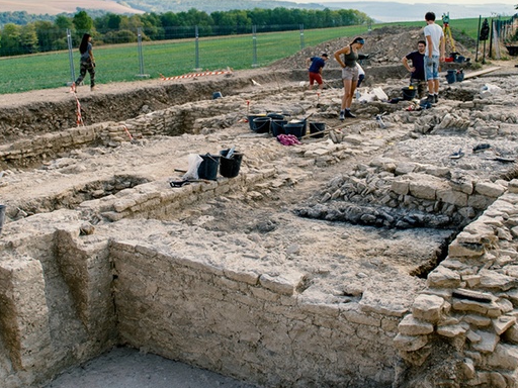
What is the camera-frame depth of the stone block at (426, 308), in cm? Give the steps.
Edge pixels: (412, 303), (443, 313)
Physical size across the view: about 22.6 cm
Size in pixels = sqrt((443 - 412)^2 + (313 - 303)^2) = 33 px
Focal length: about 620 px
Distance from the camera = focal length * physical size / size in pixels = 620 * 22.6 / 33 = 424.6 cm
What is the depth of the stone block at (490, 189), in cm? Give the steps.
Edge pixels: (474, 186), (504, 192)
Physical size across the view: about 34.6 cm
Size in pixels = sqrt((504 - 474)^2 + (192 - 186)^2) = 31 px
Distance from the camera = focal length * physical size / size in pixels = 620 * 34.6 / 31 = 692.0 cm
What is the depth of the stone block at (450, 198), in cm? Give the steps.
Edge pixels: (436, 192), (467, 200)
Physical size across the view: about 38.4 cm
Size in pixels = sqrt((467 - 436)^2 + (200 - 192)^2) = 32 px
Distance from the camera = focal length * physical size / size in pixels = 620 * 38.4 / 32 = 744.0 cm
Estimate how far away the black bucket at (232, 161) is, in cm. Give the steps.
Edge pixels: (231, 148), (231, 178)
Physical size across the view: about 39.8 cm
Size in pixels = 178 - 148 = 30 px
Distance from the camera = focal length * physical size / size in pixels = 620 * 39.8 / 30 = 822.5 cm
